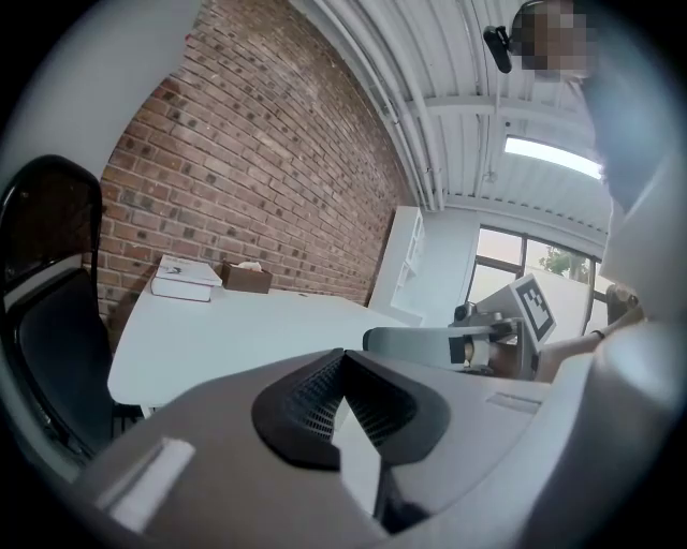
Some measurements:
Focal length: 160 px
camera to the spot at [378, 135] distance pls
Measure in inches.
Approx. 52.3 inches.

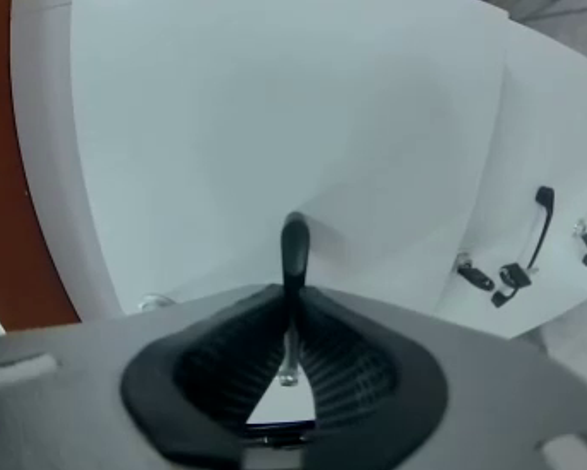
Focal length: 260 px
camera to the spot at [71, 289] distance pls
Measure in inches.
Approx. 6.5 inches.

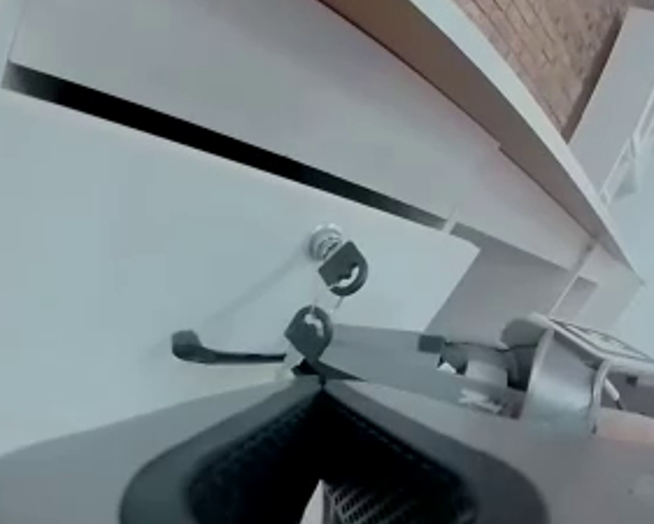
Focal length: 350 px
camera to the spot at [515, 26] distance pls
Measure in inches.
Approx. 37.3 inches.

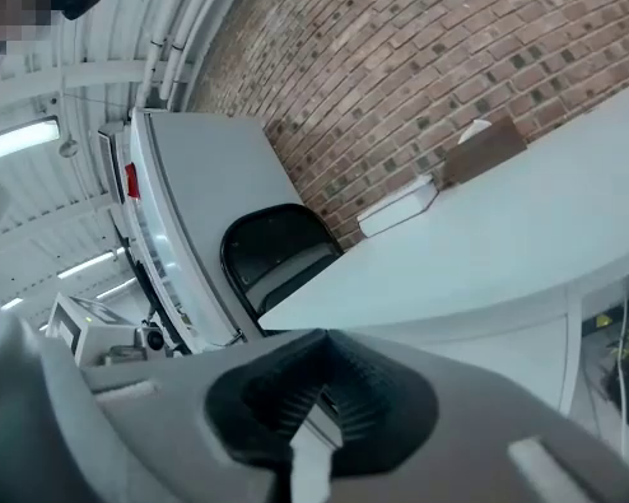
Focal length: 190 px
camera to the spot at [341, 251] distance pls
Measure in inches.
Approx. 31.2 inches.

